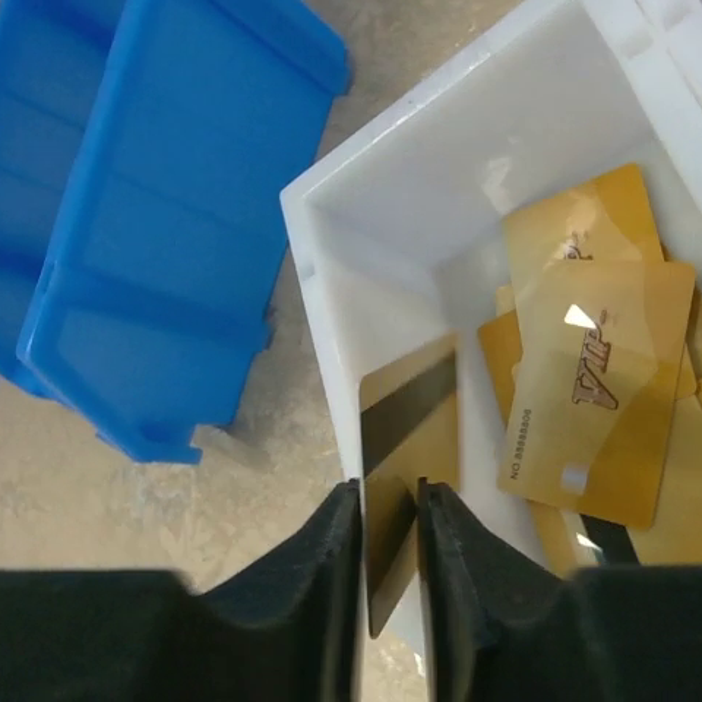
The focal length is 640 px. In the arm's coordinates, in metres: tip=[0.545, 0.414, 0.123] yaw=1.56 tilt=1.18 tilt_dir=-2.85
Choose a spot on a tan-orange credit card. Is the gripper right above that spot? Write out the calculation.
Tan-orange credit card: at (603, 315)
Spot straight below the gripper: (545, 536)
Gap right in the image ≈ 0.030 m
Gap up in the image ≈ 0.071 m
Image right, in the arm's axes = (cos(yaw), sin(yaw)) = (cos(1.56), sin(1.56)) = (0.011, 1.000)
Image up, in the arm's axes = (-sin(yaw), cos(yaw)) = (-1.000, 0.011)
Move = gap right × image right + gap up × image up = 0.030 × (0.011, 1.000) + 0.071 × (-1.000, 0.011) = (-0.071, 0.031) m
Target = tip + move = (0.545, 0.414) + (-0.071, 0.031) = (0.474, 0.445) m
Distance to move = √((-0.071)² + 0.031²) = 0.077 m
Lined up (within 0.02 m)? 0.077 ≥ 0.02, so no
